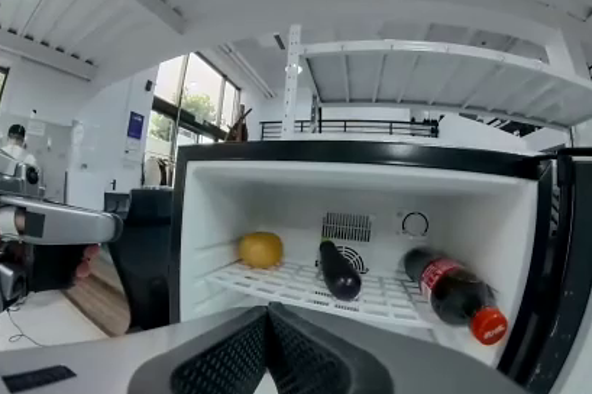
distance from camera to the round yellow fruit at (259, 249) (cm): 32.9
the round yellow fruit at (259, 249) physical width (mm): 73
